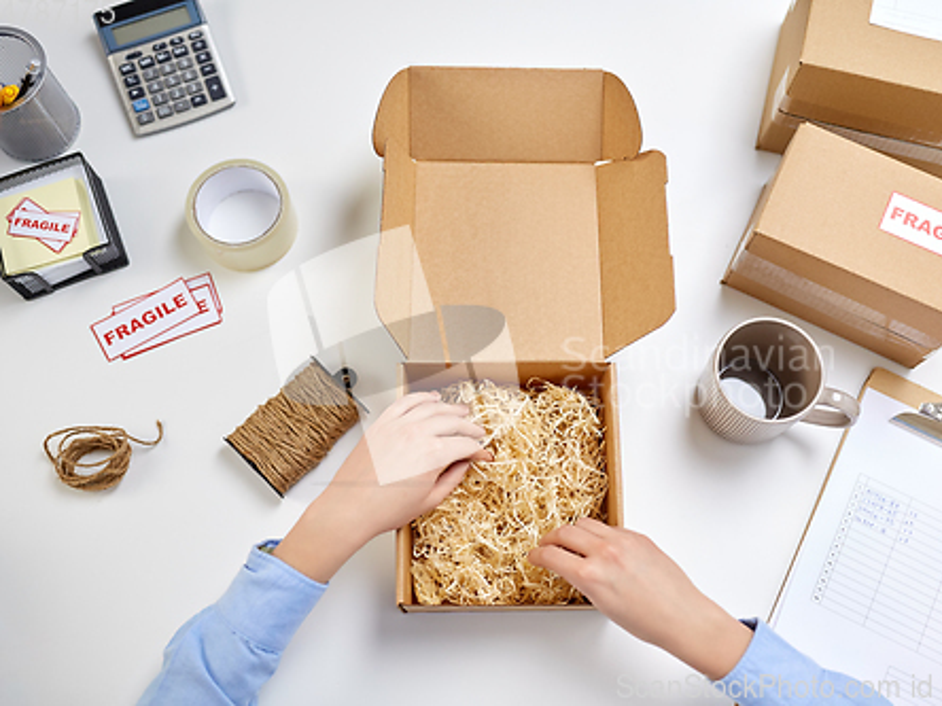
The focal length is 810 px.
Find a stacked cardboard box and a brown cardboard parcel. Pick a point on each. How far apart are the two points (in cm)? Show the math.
Stacked cardboard box: at (868, 246), depth: about 61.0 cm
Brown cardboard parcel: at (518, 238), depth: about 66.4 cm
Difference across the image: about 26.5 cm
Depth difference = 66.4 - 61.0 = 5.4 cm
Straight-line distance = sqrt(difference across the image^2 + depth difference^2) = sqrt(26.5^2 + 5.4^2) = 27.0 cm
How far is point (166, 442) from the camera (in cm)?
66.7
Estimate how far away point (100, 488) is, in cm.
65.2
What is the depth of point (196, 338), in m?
0.691
